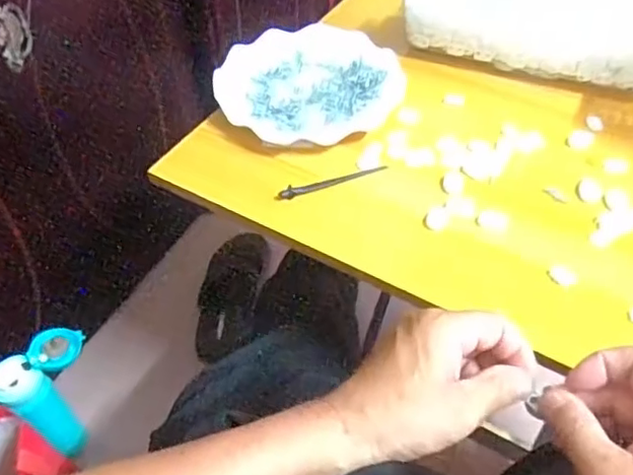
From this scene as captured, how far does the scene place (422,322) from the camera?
0.355 metres

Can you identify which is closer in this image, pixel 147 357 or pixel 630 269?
pixel 630 269

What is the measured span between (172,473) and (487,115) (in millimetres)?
447

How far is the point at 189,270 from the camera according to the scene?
1011mm

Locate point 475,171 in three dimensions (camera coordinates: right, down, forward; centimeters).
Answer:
(14.2, -6.0, 54.7)

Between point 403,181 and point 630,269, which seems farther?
point 403,181

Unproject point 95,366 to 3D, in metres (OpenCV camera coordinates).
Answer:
(-0.347, 0.204, 0.960)

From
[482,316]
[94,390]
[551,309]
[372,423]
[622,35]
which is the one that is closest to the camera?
[372,423]

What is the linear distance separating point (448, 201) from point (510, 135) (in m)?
0.113

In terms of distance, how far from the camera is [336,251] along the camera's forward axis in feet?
1.646

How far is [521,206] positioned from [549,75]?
192 millimetres

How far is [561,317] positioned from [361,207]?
0.182 meters

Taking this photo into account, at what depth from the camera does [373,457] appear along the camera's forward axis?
329mm

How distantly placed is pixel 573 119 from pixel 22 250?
0.699 m

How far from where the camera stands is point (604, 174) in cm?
54.7

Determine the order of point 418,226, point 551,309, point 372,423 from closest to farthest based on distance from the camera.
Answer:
1. point 372,423
2. point 551,309
3. point 418,226

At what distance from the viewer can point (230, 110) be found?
0.578 meters

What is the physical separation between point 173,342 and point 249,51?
533 millimetres

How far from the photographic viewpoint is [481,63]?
2.148 feet

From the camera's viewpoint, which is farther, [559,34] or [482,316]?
[559,34]

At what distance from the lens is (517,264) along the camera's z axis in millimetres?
484

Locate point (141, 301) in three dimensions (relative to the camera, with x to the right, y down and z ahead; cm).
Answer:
(-28.6, 10.5, 99.7)

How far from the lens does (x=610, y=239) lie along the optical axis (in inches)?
19.45
